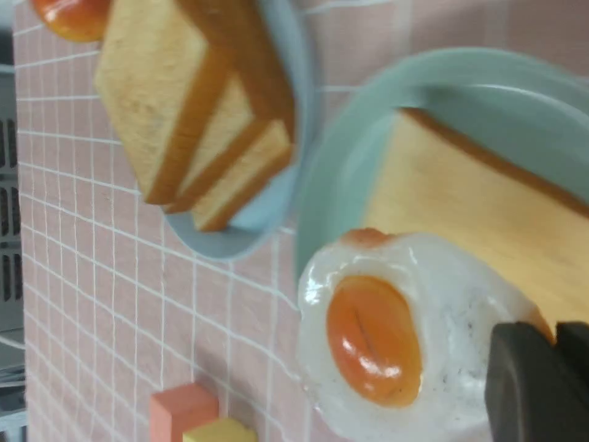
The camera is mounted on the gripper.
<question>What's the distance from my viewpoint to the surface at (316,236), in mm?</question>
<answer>268 mm</answer>
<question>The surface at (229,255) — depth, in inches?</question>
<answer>12.7 in</answer>
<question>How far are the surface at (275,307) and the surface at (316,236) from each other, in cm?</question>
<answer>6.0 cm</answer>
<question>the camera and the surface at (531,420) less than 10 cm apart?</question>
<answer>yes</answer>
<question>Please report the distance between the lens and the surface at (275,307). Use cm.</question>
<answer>30.7 cm</answer>
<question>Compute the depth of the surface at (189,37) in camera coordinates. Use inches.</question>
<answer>11.4 in</answer>
